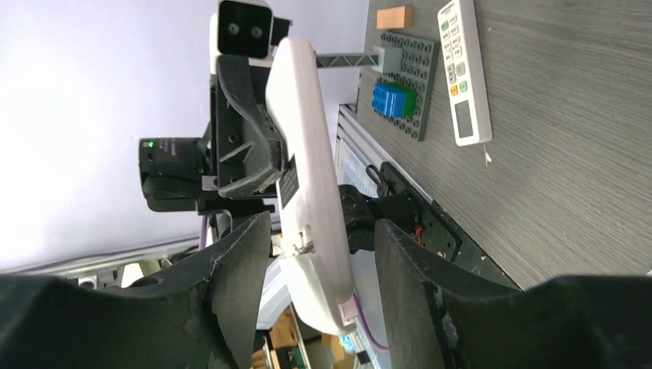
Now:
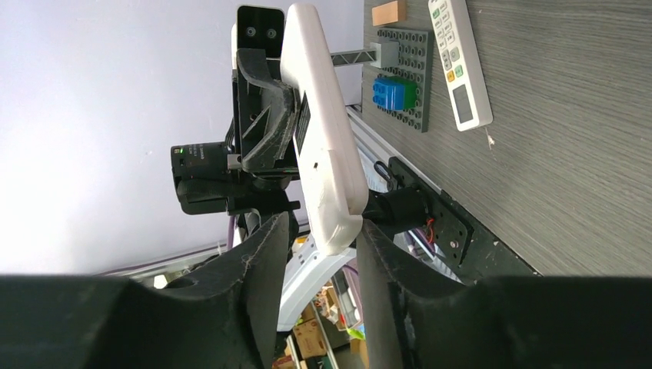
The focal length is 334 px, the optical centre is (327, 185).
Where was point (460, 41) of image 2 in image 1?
[467, 57]
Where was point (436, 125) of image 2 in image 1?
[433, 136]
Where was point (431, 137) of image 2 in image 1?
[427, 147]
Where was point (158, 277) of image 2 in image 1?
[131, 265]
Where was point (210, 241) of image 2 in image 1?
[192, 230]
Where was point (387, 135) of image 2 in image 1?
[382, 140]
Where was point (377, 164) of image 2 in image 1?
[369, 167]
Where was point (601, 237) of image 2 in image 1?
[589, 264]
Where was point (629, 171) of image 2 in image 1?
[623, 204]
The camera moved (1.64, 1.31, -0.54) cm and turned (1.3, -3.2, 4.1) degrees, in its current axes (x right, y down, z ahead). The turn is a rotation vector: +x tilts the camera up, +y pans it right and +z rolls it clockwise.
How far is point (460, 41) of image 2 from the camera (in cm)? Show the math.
Same point in image 1: (467, 57)
Lens distortion: small
Without the rotation = (467, 57) rotated by (-1.3, 3.2, -4.1) degrees = (479, 52)
Parallax in x = 479 - 460 = 19 px
Pixels from centre = 479 - 327 = 152 px
Depth = (focal length * move right - pixels from centre * move ahead) / parallax = (334 * 1.64 - 152 * (-0.54)) / 19 = (547.76 - (-82.08)) / 19 = 629.84 / 19 = 33.1 cm
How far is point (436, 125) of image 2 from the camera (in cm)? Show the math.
Same point in image 1: (433, 136)
Lens distortion: small
Without the rotation = (433, 136) rotated by (-1.3, 3.2, -4.1) degrees = (450, 135)
Parallax in x = 450 - 436 = 14 px
Pixels from centre = 450 - 327 = 123 px
Depth = (focal length * move right - pixels from centre * move ahead) / parallax = (334 * 1.64 - 123 * (-0.54)) / 14 = (547.76 - (-66.42)) / 14 = 614.18 / 14 = 43.9 cm
